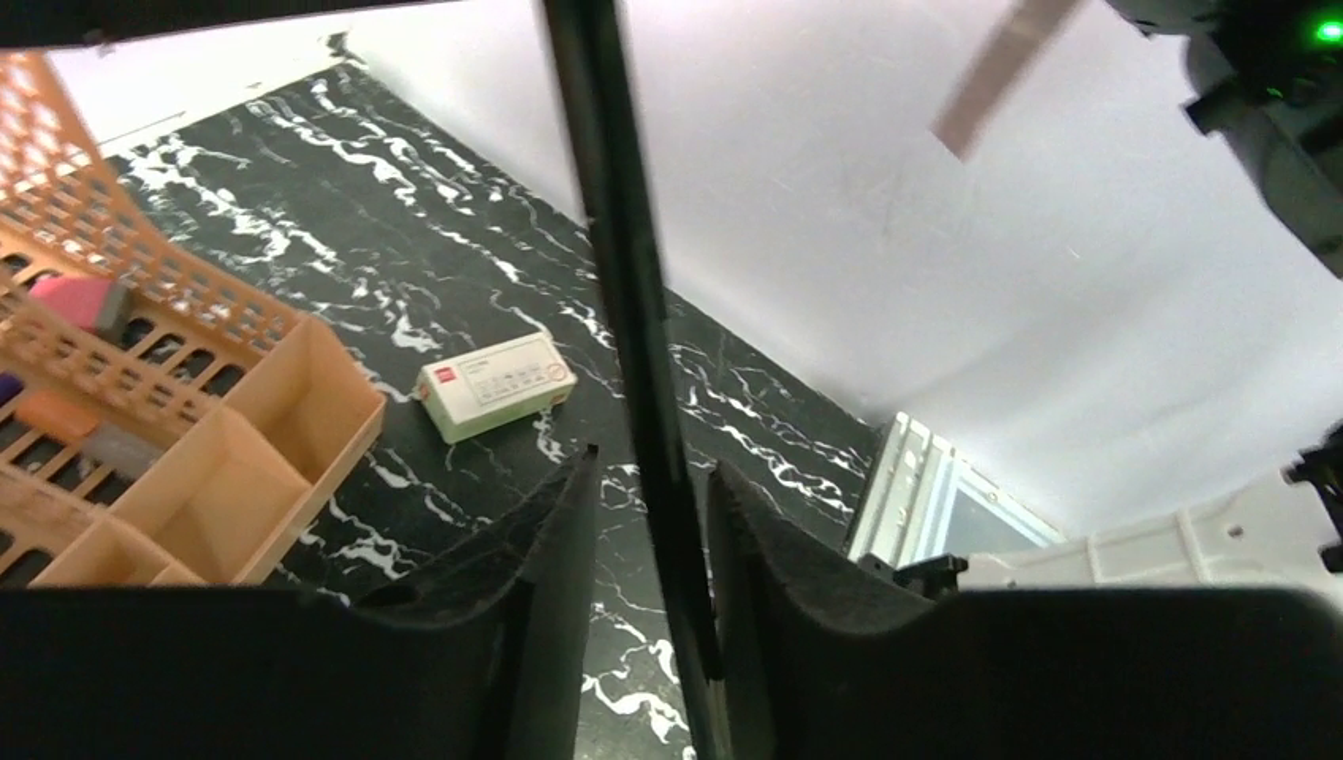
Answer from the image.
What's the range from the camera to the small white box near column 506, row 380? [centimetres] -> It's 54.7cm away.
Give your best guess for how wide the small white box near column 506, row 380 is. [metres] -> I'd say 0.063m.
